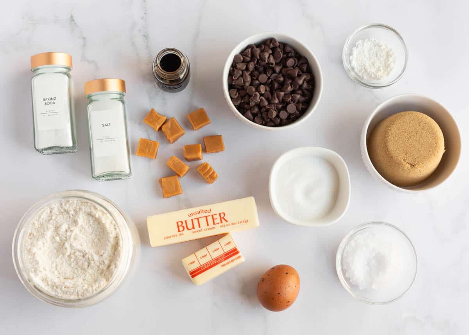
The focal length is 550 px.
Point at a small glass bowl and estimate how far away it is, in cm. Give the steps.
Location: (122, 266)
Endpoints: (13, 260), (138, 237)
Size in the image = √((138 - 13)² + (260 - 237)²) = 127 px
Actual size ≈ 13.3 cm
Depth = focal length · actual size / size in the image = 550 · 13.3 / 127 = 57.6 cm
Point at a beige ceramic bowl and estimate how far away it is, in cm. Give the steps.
Location: (434, 115)
Endpoints: (376, 107), (457, 164)
Size in the image = √((457 - 376)² + (164 - 107)²) = 99 px
Actual size ≈ 11.1 cm
Depth = focal length · actual size / size in the image = 550 · 11.1 / 99 = 61.7 cm
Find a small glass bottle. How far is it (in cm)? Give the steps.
Location: (107, 129)
Endpoints: (103, 79), (112, 179)
Size in the image = √((112 - 103)² + (179 - 79)²) = 100 px
Actual size ≈ 10.9 cm
Depth = focal length · actual size / size in the image = 550 · 10.9 / 100 = 60.0 cm
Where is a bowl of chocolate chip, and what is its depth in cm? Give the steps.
Location: (272, 81)
Endpoints: (225, 63), (318, 99)
Size in the image = √((318 - 225)² + (99 - 63)²) = 100 px
Actual size ≈ 10.8 cm
Depth = focal length · actual size / size in the image = 550 · 10.8 / 100 = 59.4 cm
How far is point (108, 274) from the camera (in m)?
0.57
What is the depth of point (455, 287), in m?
0.65
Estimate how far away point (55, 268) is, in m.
0.57
